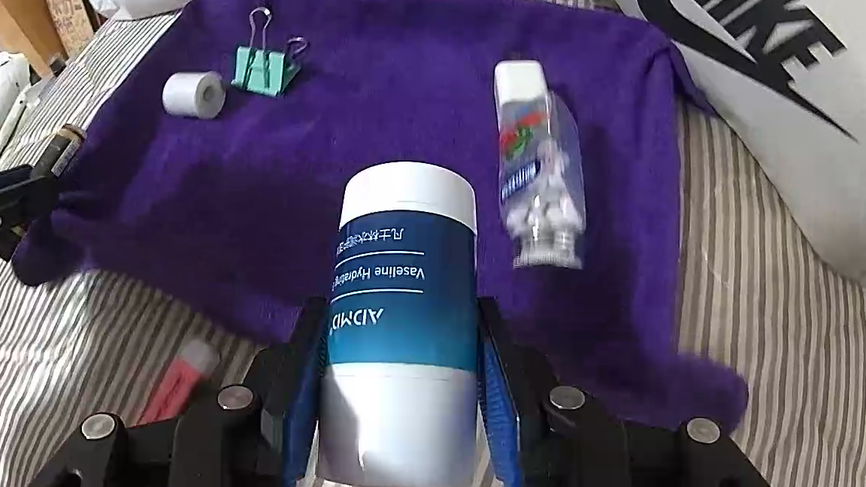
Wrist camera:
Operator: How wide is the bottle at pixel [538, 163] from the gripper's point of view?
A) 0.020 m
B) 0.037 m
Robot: B
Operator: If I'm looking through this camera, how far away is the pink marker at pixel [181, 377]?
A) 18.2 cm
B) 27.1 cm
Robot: A
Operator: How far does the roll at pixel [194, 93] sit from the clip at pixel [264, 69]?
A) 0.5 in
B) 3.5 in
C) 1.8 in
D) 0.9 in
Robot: C
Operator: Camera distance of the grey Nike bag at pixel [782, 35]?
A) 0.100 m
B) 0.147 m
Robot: B
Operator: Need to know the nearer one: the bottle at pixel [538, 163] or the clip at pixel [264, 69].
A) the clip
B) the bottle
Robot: B
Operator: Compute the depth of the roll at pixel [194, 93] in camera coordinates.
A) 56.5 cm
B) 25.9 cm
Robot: B
